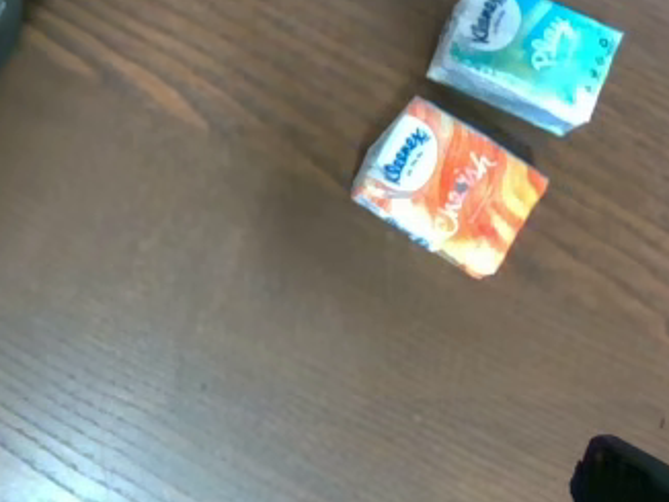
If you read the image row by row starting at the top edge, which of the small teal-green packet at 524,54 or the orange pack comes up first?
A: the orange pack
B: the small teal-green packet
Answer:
B
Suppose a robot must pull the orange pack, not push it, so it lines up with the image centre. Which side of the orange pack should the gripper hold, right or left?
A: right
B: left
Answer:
B
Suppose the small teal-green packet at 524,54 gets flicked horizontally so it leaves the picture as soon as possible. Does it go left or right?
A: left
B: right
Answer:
B
